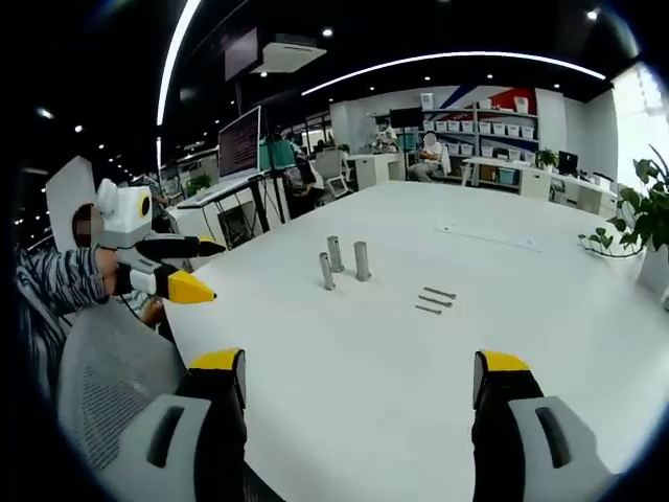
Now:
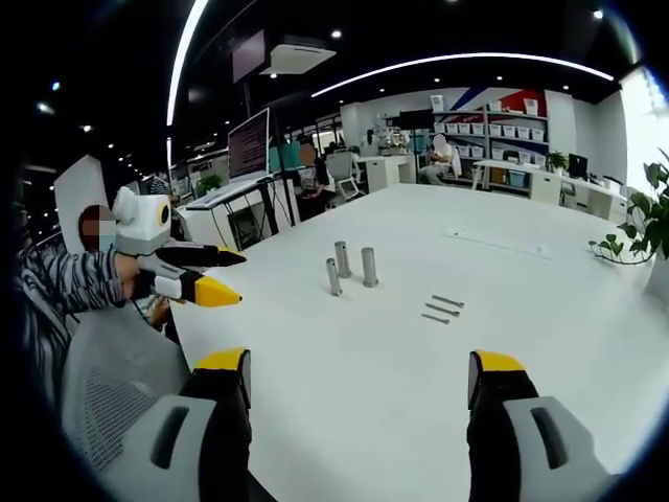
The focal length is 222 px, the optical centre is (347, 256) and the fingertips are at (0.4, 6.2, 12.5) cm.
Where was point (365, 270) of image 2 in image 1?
[357, 264]
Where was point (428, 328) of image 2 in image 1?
[421, 320]
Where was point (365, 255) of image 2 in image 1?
[357, 249]
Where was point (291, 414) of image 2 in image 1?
[286, 412]
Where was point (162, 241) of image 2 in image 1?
[143, 233]
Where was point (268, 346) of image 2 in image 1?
[260, 343]
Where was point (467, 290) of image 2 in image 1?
[459, 282]
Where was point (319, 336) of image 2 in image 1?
[313, 330]
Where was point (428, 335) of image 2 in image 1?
[421, 328]
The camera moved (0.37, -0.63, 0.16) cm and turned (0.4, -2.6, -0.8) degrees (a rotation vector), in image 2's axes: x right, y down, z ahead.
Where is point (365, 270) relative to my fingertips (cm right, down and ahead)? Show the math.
Match in image 1: (357, 264)
Lens distortion: small
With the camera's turn undone = (357, 264) rotated by (-0.4, 2.6, 0.8) degrees = (367, 266)
Shift in y = 266 − 270 = -4 px, too small to triangulate
Depth ≈ 35.7 cm
Right of the camera = (x − centre x) × depth ÷ focal length = (365 − 347) × 35.7 ÷ 222 = 2.9 cm
Down from the camera = (y − centre y) × depth ÷ focal length = (270 − 256) × 35.7 ÷ 222 = 2.3 cm
Offset = (right, down, depth) − fingertips = (2.9, 2.3, 35.7) − (0.4, 6.2, 12.5) = (2.5, -3.9, 23.2) cm
Would closing now pinch that exact spot? no
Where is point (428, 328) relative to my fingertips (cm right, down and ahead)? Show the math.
Match in image 1: (421, 320)
Lens distortion: small
With the camera's turn undone = (421, 320) rotated by (-0.4, 2.6, 0.8) degrees = (432, 324)
Shift in x = 432 − 428 = 4 px, too small to triangulate
Depth ≈ 26.3 cm
Right of the camera ≈ 10.4 cm
Down from the camera ≈ 9.3 cm
Offset = (right, down, depth) − fingertips = (10.4, 9.3, 26.3) − (0.4, 6.2, 12.5) = (10.0, 3.1, 13.8) cm
Would closing now pinch that exact spot? no
